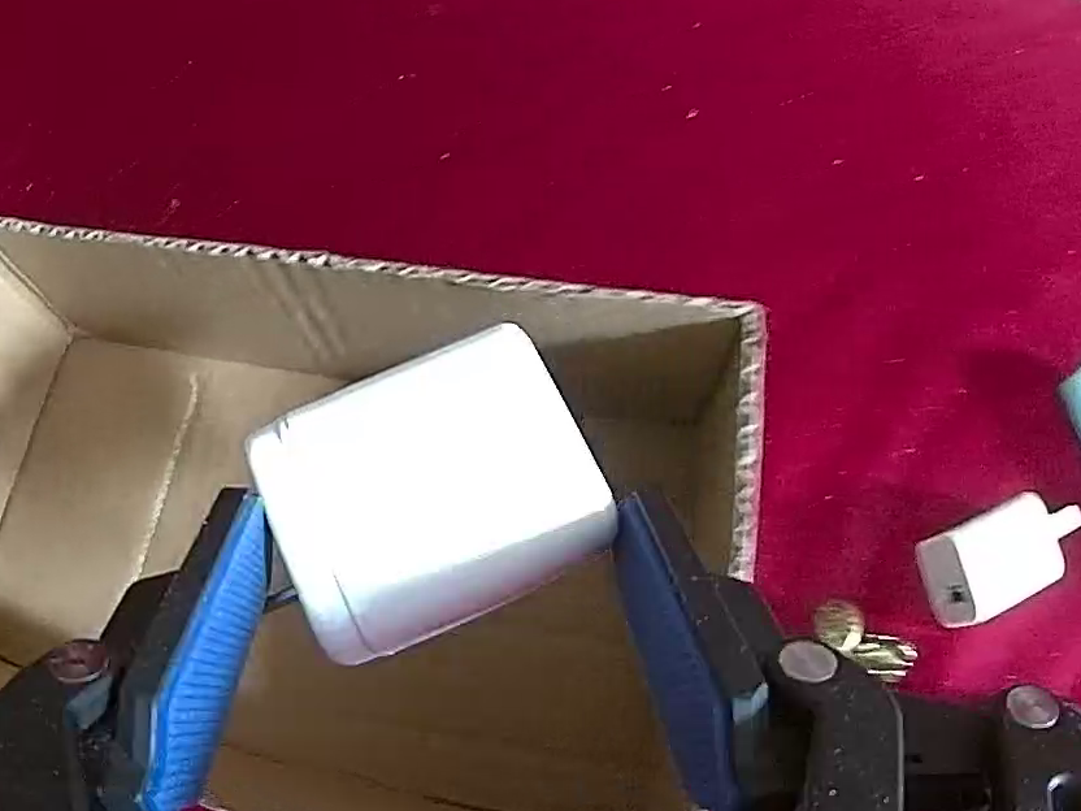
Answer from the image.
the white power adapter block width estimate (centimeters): 4.9
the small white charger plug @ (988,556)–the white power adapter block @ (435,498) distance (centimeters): 15.4
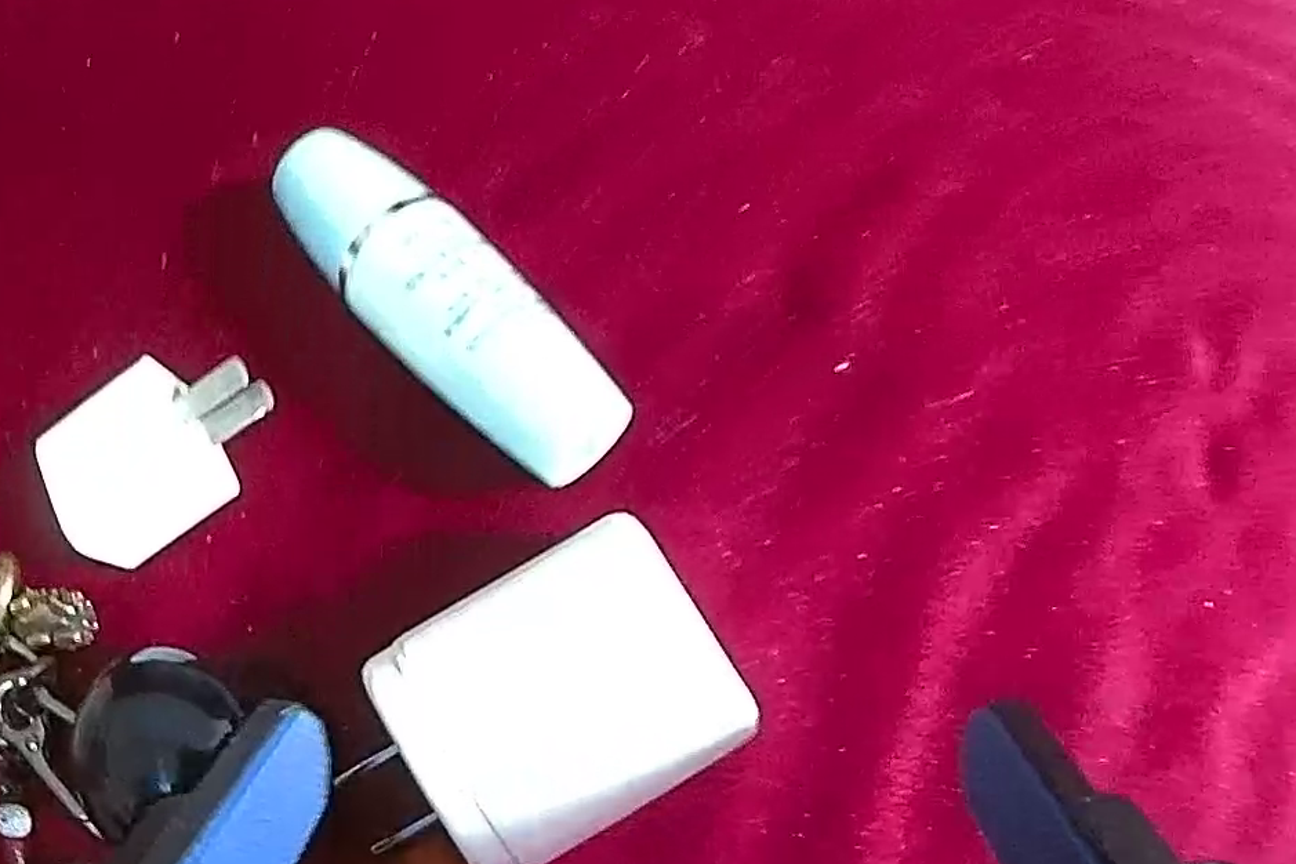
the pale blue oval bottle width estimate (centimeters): 2.6
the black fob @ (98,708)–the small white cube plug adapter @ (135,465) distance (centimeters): 4.4
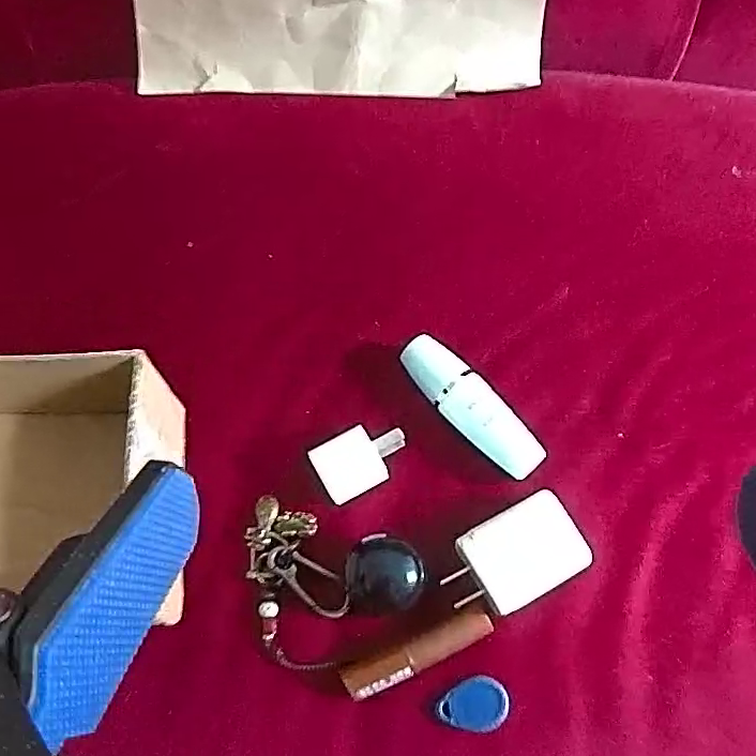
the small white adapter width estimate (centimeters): 3.1
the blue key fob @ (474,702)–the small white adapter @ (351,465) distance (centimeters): 12.7
